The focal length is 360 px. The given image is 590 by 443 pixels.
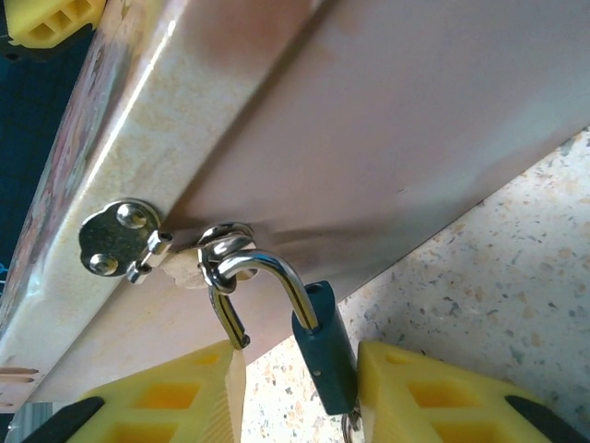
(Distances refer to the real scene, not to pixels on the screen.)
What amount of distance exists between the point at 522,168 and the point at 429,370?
54 millimetres

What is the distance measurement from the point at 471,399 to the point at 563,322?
0.030 meters

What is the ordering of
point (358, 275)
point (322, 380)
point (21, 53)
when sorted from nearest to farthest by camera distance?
point (322, 380) < point (358, 275) < point (21, 53)

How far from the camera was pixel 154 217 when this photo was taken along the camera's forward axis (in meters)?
0.065

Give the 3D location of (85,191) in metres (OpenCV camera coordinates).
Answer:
(-0.036, -0.006, 0.061)

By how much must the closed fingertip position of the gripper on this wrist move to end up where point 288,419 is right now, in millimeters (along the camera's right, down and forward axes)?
(-4, 34, 34)

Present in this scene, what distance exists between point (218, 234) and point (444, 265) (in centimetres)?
6.3

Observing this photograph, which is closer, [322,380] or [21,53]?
[322,380]

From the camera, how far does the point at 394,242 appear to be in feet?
0.328

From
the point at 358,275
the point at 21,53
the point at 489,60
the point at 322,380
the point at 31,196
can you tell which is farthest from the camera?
the point at 31,196

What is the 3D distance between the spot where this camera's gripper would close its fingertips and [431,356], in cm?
3.4

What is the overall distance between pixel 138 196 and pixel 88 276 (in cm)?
2.7

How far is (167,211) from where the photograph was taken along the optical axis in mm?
66

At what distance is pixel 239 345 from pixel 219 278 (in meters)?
0.023

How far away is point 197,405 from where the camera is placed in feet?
0.205

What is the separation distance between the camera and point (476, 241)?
0.094 m

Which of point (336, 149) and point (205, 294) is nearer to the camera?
point (336, 149)

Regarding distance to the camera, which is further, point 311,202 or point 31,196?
point 31,196

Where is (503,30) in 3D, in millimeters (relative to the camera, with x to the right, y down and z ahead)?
(34, -31, 58)

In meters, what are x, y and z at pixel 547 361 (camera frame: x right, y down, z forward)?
(0.053, 0.029, 0.076)

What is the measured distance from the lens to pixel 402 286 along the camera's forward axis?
107 millimetres

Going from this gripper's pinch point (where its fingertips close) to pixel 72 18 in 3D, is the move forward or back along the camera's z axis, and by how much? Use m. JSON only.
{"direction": "forward", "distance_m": 0.089}

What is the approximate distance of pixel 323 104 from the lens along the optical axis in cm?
6.0

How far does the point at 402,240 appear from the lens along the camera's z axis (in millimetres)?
101

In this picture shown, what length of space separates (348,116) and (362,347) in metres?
0.053

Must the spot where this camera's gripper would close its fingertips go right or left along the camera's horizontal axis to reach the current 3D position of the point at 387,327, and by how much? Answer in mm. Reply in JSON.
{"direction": "right", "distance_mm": 26}

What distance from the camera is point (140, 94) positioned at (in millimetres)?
51
